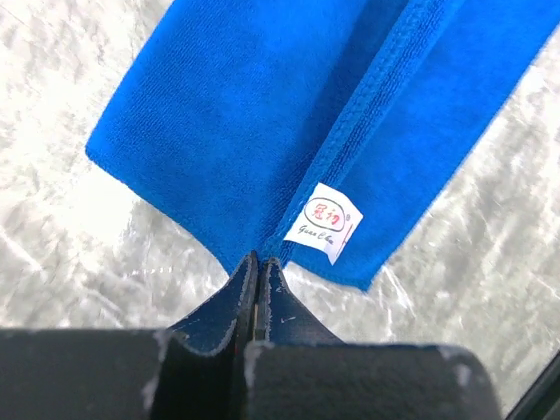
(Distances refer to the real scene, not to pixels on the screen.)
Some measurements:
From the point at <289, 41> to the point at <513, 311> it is 21.5 cm.
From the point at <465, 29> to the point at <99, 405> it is 22.7 cm.
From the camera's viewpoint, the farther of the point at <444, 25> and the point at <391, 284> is the point at <391, 284>.
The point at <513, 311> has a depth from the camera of 24.9 cm.
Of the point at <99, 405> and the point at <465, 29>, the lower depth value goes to the point at <99, 405>.
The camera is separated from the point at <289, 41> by 18.2 cm.
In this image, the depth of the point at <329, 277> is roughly 21.8 cm.
